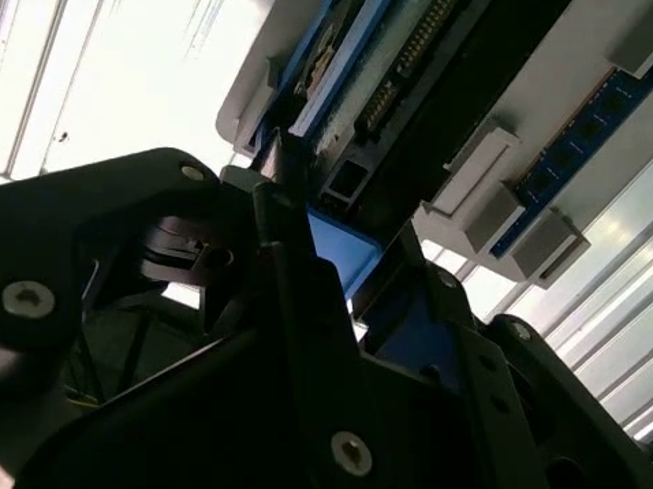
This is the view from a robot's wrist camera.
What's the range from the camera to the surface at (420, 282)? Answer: Somewhere near 5.1 inches.
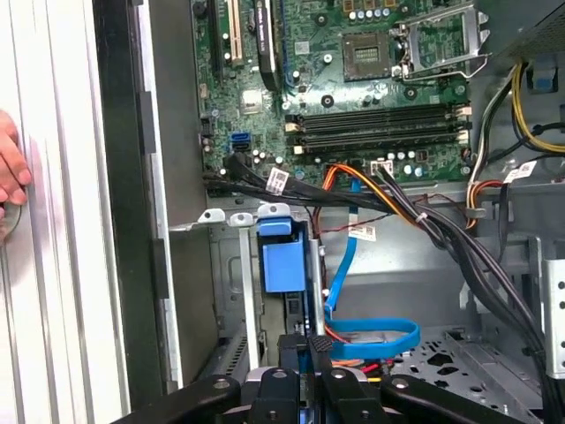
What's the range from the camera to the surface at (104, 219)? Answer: Somewhere near 14.3 inches.
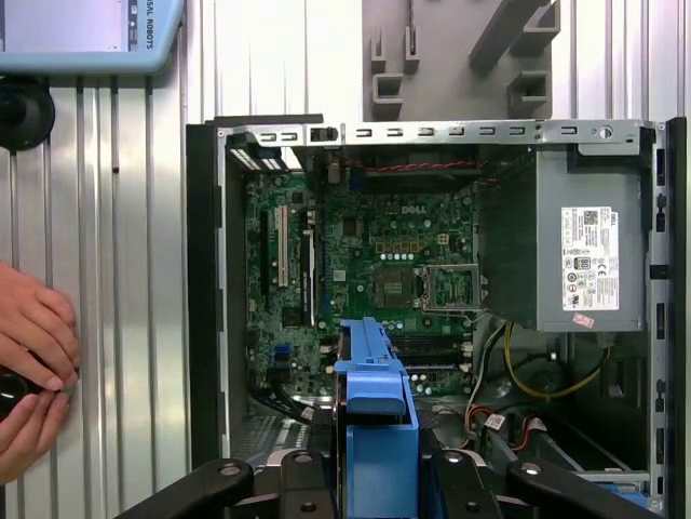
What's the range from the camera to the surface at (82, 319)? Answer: Somewhere near 19.3 inches.
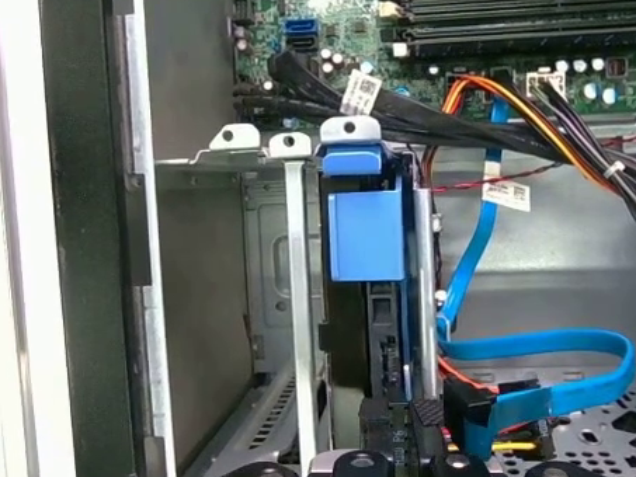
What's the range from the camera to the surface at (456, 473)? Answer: Somewhere near 4.3 inches.
